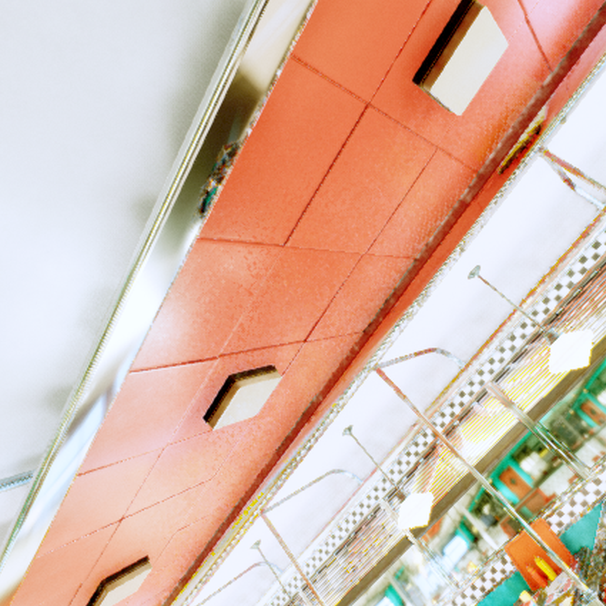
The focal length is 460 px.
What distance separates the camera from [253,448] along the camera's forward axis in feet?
11.5

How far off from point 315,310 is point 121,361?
128cm

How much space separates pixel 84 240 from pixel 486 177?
2.31m

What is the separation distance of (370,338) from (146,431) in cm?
158

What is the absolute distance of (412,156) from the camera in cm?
211

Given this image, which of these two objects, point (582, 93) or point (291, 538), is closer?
point (582, 93)

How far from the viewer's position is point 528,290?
4.22 m

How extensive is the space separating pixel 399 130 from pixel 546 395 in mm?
3437

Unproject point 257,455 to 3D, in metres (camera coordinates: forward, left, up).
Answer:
(3.67, 0.34, -1.18)

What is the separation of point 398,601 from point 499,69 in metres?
5.75

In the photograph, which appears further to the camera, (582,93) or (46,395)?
(582,93)

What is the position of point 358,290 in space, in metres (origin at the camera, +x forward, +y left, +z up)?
(2.77, -0.35, 0.08)

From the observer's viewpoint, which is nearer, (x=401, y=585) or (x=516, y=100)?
(x=516, y=100)

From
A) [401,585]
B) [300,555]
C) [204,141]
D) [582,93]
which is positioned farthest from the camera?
[300,555]

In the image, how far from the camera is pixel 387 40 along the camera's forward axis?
1.52 meters

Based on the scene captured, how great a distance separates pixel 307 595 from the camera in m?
6.28

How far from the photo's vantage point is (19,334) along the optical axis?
1313mm

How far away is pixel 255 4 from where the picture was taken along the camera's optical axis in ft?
3.16

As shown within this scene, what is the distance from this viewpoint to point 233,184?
1.55 m

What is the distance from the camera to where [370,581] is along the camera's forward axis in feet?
18.4

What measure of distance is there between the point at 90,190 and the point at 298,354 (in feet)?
6.12

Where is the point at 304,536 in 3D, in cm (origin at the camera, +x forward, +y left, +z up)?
(612, -5, -305)

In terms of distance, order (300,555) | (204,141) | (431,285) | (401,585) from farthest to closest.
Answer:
(300,555) > (401,585) > (431,285) > (204,141)
